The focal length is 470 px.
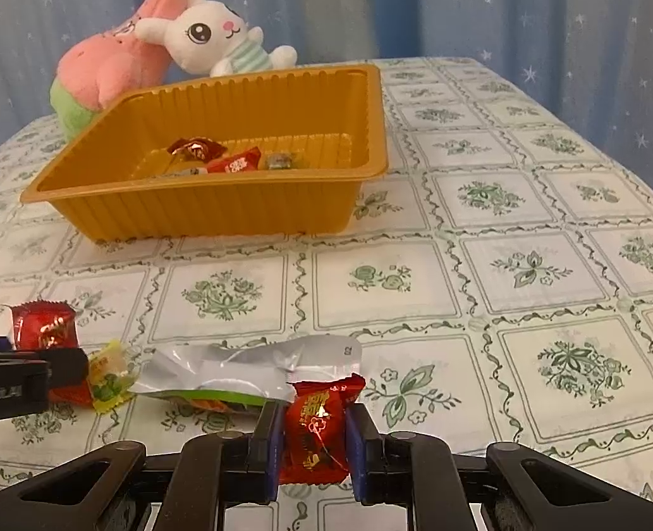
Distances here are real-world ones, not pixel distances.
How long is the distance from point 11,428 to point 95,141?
0.889 ft

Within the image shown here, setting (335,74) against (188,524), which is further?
(335,74)

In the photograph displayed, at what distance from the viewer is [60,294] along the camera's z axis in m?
0.31

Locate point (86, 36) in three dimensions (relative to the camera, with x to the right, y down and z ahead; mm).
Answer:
(-496, -492, 821)

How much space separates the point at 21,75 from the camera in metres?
0.91

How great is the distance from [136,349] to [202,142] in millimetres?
242

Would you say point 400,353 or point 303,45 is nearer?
point 400,353

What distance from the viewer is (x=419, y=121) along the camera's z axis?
1.567 ft

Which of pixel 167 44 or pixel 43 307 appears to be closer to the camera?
pixel 43 307

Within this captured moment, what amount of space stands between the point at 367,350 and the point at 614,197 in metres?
0.27

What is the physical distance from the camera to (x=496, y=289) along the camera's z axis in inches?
10.74

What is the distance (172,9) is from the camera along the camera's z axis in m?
0.51

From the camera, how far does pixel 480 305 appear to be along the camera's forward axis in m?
0.26

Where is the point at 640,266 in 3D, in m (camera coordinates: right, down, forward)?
(0.216, -0.004, 0.274)

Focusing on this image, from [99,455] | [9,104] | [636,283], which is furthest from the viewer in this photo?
[9,104]

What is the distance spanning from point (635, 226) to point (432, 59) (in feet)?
1.59

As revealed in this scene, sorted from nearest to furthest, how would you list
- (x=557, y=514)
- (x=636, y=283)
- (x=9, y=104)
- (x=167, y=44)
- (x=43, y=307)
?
1. (x=557, y=514)
2. (x=43, y=307)
3. (x=636, y=283)
4. (x=167, y=44)
5. (x=9, y=104)

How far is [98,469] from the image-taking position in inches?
3.00

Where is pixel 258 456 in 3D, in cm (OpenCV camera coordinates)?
(-1.4, 3.8, 9.0)

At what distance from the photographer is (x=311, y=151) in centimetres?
42.9

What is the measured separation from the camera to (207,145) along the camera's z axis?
0.43 m

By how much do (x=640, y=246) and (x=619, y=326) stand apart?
0.10 meters

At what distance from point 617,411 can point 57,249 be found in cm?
41.5
